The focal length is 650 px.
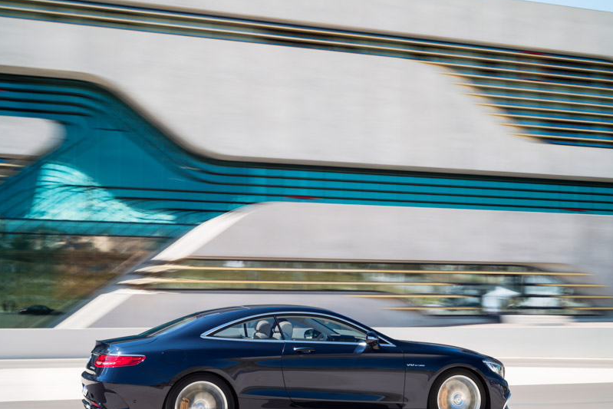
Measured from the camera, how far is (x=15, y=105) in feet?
52.2

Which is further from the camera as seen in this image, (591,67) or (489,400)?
(591,67)

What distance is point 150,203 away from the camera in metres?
16.4

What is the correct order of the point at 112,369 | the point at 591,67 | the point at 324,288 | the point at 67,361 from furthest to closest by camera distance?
the point at 591,67
the point at 324,288
the point at 67,361
the point at 112,369

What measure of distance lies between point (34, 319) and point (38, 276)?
1026 mm

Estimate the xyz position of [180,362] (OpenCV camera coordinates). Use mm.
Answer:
(-1164, 1462, 5976)

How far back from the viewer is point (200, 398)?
6105 mm

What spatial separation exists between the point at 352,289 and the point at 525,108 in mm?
7482

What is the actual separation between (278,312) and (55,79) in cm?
1201

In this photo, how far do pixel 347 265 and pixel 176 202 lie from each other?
4764 millimetres

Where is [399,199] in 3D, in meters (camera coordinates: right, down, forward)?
(2.56, -0.14, 18.06)

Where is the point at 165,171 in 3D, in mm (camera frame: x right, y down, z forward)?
(-3624, -845, 16677)

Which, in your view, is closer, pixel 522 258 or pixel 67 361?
pixel 67 361

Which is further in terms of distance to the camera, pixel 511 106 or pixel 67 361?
pixel 511 106

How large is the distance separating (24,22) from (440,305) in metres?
12.7

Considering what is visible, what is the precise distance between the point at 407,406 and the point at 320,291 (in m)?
10.2

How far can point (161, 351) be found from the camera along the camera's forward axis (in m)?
6.00

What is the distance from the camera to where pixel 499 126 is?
737 inches

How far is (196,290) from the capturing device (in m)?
15.9

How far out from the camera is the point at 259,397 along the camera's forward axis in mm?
6203

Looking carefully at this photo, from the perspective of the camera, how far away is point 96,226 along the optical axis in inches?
630

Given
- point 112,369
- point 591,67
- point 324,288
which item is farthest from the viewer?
point 591,67

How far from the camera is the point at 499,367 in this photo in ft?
23.1
